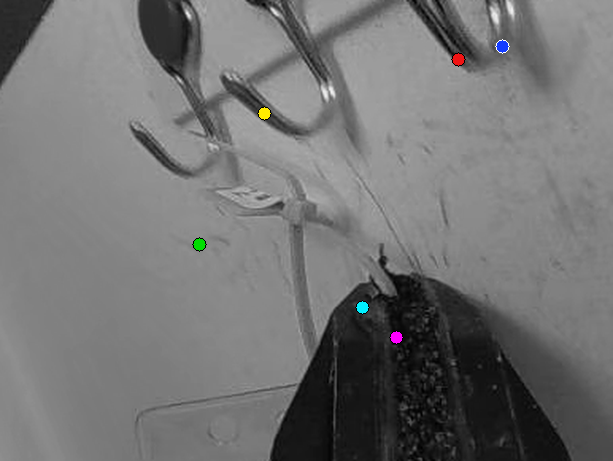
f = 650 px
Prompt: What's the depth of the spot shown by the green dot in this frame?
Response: 168 millimetres.

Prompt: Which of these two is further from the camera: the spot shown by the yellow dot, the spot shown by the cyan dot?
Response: The spot shown by the yellow dot.

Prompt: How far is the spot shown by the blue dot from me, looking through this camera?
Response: 88 millimetres.

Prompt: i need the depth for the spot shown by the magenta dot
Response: 84 millimetres.

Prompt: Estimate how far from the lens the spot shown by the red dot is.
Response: 95 millimetres.

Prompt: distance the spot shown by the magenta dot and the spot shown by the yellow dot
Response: 70 millimetres.

